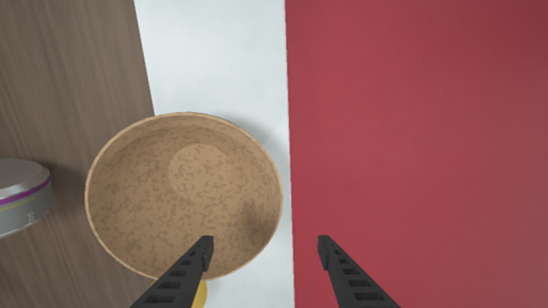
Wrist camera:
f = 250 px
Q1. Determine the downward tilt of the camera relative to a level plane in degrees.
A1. 70

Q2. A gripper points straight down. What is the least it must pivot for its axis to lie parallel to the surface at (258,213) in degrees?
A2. 27

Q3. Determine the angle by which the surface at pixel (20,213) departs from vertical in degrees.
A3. 20

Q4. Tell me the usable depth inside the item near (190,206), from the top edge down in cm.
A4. 6.5

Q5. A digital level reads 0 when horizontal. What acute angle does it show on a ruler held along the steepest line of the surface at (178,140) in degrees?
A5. 47

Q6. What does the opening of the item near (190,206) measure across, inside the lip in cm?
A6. 13.2

